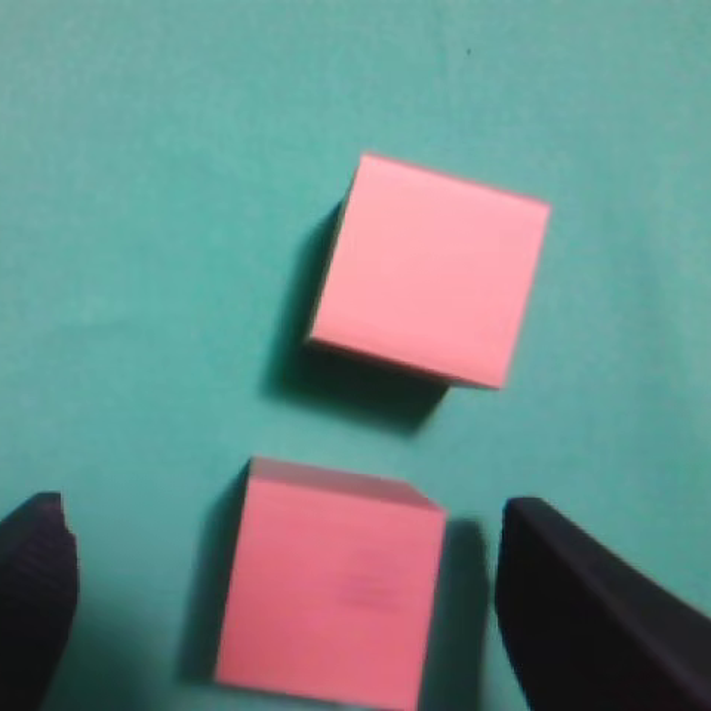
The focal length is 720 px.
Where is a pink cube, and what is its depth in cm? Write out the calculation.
Pixel: (326, 621)
Endpoints: (232, 569), (431, 602)
Size in pixels = √((431 - 232)² + (602 - 569)²) = 202 px
Physical size ≈ 2.9 cm
Depth = focal length · physical size / size in pixels = 720 · 2.9 / 202 = 10.3 cm
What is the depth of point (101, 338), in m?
0.139
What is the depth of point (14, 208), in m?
0.140
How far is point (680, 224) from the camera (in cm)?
14.2
